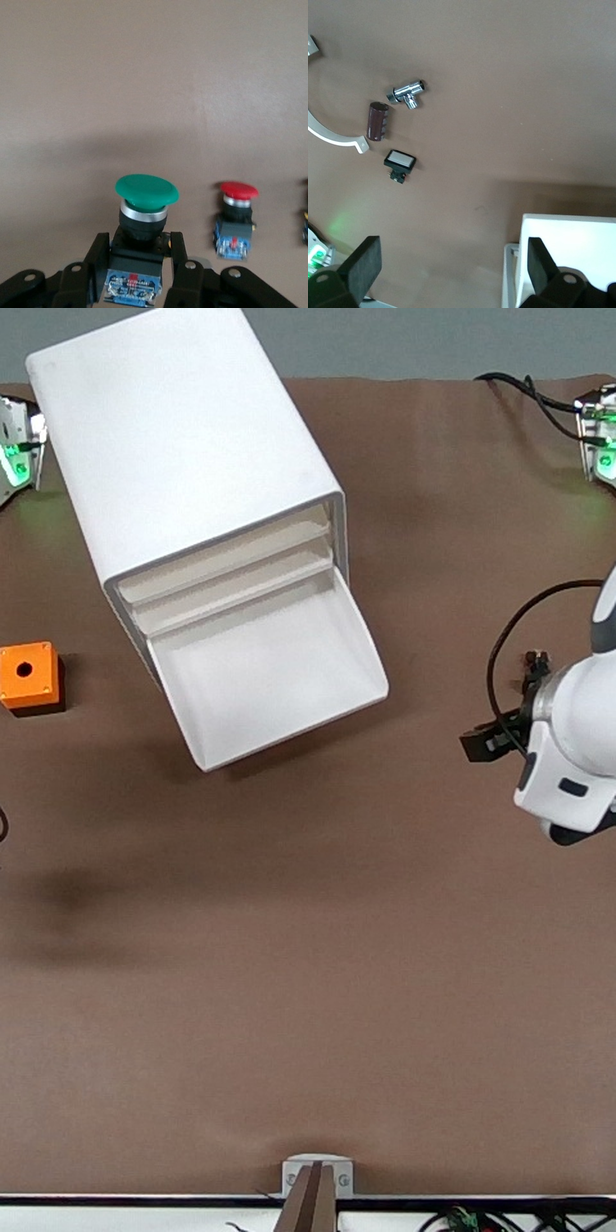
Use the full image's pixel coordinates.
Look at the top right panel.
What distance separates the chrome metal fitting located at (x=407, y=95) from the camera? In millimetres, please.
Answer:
The camera is 383 mm from the chrome metal fitting located at (x=407, y=95).
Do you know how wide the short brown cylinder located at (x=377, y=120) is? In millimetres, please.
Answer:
roughly 29 mm
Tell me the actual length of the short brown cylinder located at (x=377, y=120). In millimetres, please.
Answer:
Probably 65 mm.
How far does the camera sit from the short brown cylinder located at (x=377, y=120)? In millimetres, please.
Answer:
Somewhere near 405 mm.
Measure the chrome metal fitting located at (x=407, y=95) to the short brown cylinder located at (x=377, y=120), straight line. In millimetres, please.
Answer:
About 69 mm apart.
